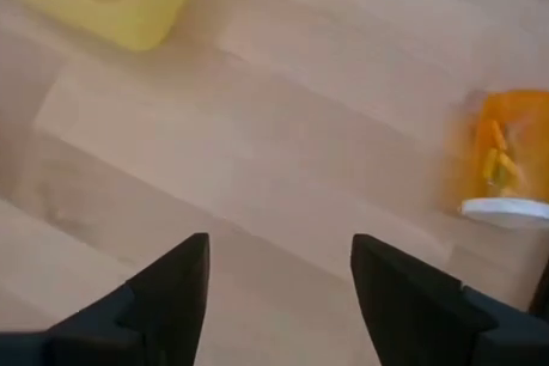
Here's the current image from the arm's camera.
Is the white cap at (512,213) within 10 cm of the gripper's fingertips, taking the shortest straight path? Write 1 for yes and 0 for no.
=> 0
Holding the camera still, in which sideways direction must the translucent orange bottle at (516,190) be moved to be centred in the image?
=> left
